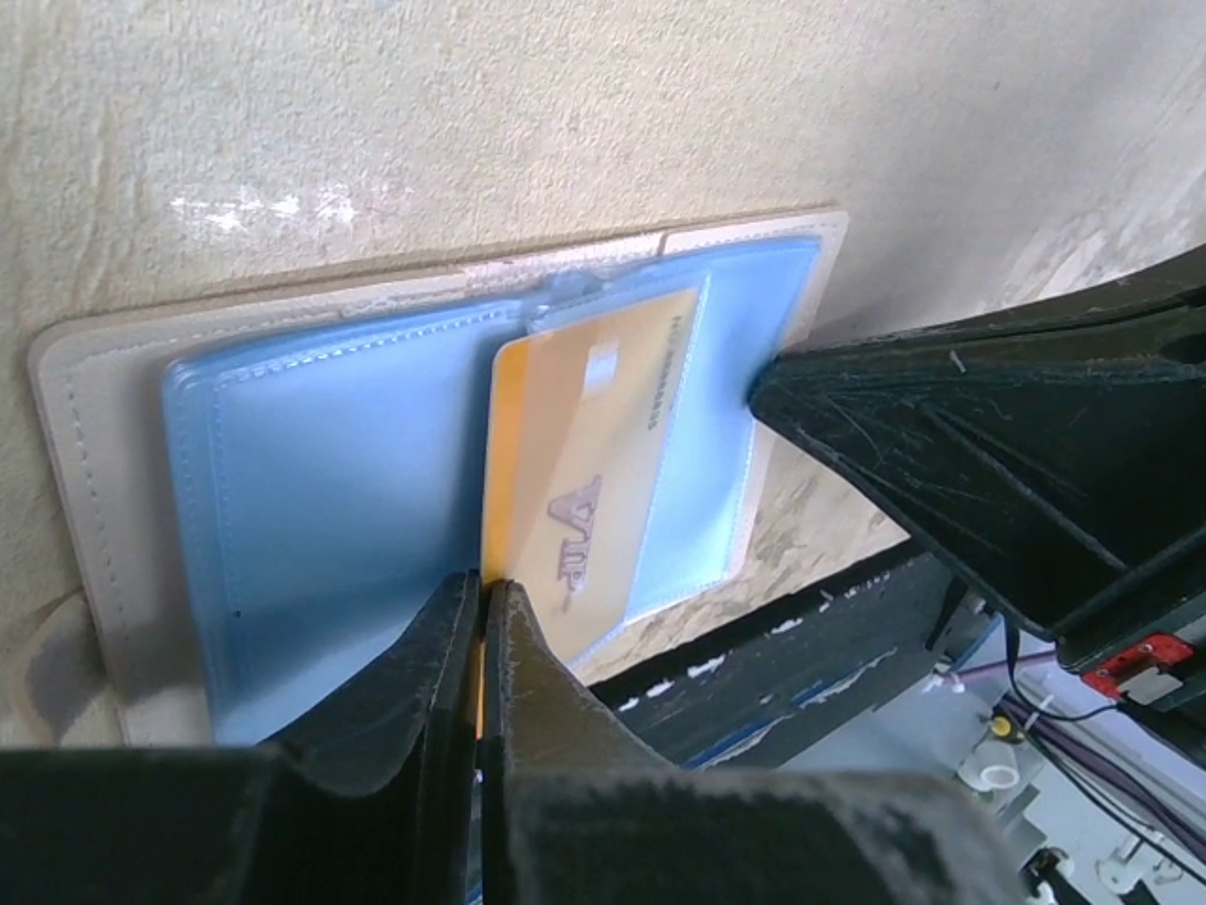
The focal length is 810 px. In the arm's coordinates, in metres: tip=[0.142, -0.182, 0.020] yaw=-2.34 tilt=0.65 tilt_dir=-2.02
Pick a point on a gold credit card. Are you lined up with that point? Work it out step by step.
Gold credit card: at (590, 376)
Spot straight below the gripper: (453, 558)
Offset right in the image ≈ 0.030 m
Offset up in the image ≈ 0.031 m
Image right, in the arm's axes = (cos(yaw), sin(yaw)) = (cos(-2.34), sin(-2.34)) = (-0.696, -0.718)
Image up, in the arm's axes = (-sin(yaw), cos(yaw)) = (0.718, -0.696)
Move = offset right · image right + offset up · image up = 0.030 · (-0.696, -0.718) + 0.031 · (0.718, -0.696) = (0.001, -0.043) m
New position = tip + move = (0.142, -0.182) + (0.001, -0.043) = (0.143, -0.225) m
Distance to move = √(0.001² + (-0.043)²) = 0.043 m
Lined up (within 0.02 m)? 0.043 ≥ 0.02, so no
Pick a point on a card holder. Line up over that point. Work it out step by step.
Card holder: at (325, 419)
Spot straight below the gripper: (453, 558)
Offset right in the image ≈ -0.021 m
Offset up in the image ≈ 0.040 m
Image right, in the arm's axes = (cos(yaw), sin(yaw)) = (cos(-2.34), sin(-2.34)) = (-0.696, -0.718)
Image up, in the arm's axes = (-sin(yaw), cos(yaw)) = (0.718, -0.696)
Move = offset right · image right + offset up · image up = -0.021 · (-0.696, -0.718) + 0.040 · (0.718, -0.696) = (0.043, -0.013) m
New position = tip + move = (0.142, -0.182) + (0.043, -0.013) = (0.185, -0.195) m
Distance to move = √(0.043² + (-0.013)²) = 0.045 m
Already lined up (within 0.02 m)? 0.045 ≥ 0.02, so no
